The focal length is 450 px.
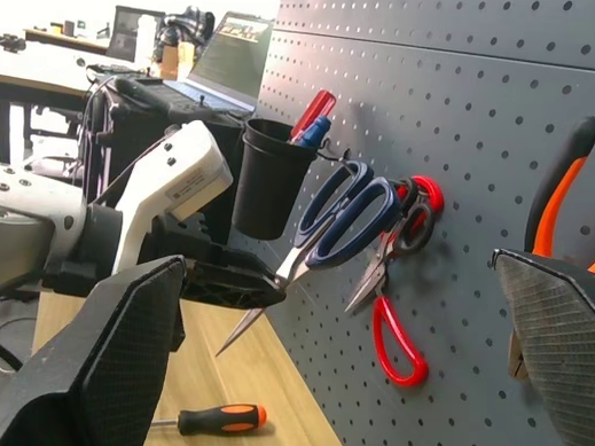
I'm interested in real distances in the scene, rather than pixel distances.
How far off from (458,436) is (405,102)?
27.0 centimetres

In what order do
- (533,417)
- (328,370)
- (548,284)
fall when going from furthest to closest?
(328,370) > (533,417) > (548,284)

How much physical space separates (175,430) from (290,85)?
45.4 cm

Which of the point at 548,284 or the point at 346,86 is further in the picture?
the point at 346,86

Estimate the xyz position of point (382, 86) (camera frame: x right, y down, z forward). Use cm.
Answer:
(8.1, -13.0, 43.1)

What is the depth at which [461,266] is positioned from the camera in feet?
1.065

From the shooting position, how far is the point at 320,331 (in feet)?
1.665

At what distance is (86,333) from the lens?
0.069 meters

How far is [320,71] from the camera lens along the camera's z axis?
553mm

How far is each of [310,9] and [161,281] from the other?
0.579 meters

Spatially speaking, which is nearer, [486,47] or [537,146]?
[537,146]

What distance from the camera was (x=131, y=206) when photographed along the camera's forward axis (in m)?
0.242

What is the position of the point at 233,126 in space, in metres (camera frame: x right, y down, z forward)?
(-0.127, -0.191, 0.900)

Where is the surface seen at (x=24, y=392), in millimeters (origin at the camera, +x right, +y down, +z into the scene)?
(-36, 22, 59)

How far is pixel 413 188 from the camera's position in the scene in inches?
14.08

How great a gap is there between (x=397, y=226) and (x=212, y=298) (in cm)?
16.8

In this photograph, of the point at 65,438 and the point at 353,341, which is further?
the point at 353,341

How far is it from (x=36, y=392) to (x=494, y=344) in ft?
0.969

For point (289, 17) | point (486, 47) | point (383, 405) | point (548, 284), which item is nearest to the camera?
point (548, 284)

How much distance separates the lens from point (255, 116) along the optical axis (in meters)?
0.741

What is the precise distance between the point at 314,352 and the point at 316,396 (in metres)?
0.047

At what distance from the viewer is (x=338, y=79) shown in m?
0.508

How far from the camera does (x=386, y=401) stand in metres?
0.393
